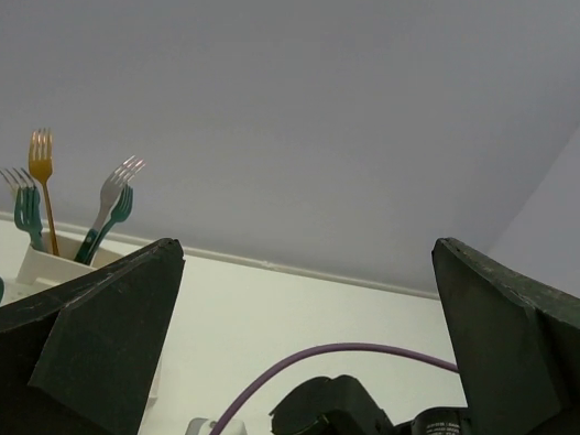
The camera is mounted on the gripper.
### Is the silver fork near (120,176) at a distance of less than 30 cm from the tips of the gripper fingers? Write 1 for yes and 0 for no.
0

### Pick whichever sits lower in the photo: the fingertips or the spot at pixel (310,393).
the spot at pixel (310,393)

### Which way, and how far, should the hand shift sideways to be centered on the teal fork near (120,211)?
227 mm left

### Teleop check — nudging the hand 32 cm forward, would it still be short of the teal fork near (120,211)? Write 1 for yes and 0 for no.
0

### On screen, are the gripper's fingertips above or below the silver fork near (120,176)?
below

